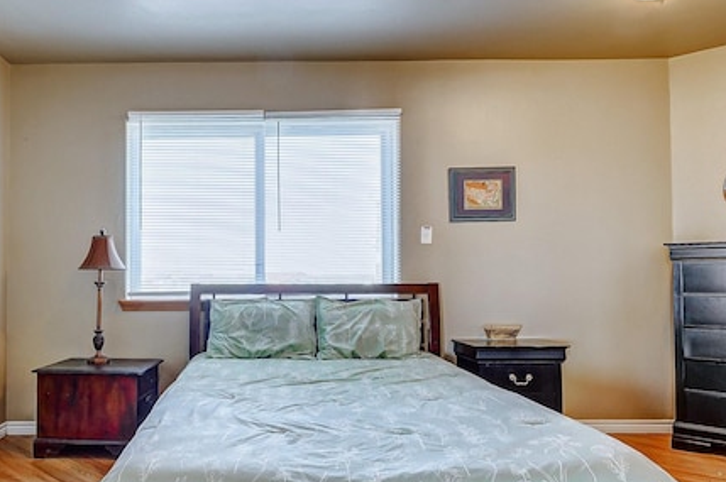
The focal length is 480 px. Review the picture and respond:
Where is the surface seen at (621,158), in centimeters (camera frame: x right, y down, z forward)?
(180, -57, 361)

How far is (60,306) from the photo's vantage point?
10.2ft

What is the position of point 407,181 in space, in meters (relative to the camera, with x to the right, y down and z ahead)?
(0.29, -0.40, 3.46)

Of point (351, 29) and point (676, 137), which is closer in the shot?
point (351, 29)

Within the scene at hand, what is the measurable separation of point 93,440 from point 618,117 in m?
4.07

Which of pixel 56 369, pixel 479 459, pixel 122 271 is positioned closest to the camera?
pixel 479 459

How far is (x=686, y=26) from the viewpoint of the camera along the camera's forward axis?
323 centimetres

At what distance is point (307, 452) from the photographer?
4.32 ft

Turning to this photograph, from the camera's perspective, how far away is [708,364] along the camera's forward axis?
3055 mm

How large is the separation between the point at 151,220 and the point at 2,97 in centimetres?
127

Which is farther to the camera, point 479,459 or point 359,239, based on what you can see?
point 359,239

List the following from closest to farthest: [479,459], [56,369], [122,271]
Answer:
[479,459], [56,369], [122,271]

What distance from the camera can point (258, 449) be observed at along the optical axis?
131 cm

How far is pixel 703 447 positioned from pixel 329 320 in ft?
7.84

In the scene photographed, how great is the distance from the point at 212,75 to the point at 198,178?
2.40ft

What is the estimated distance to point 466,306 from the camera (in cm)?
344

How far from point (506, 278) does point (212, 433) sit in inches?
100

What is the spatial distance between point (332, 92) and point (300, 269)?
1.27 metres

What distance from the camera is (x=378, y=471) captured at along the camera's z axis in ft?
3.99

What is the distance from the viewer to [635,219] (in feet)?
11.8

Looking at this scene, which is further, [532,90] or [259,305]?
[532,90]

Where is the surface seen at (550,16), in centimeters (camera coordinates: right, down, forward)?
(107, -129, 302)

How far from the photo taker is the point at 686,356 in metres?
3.12
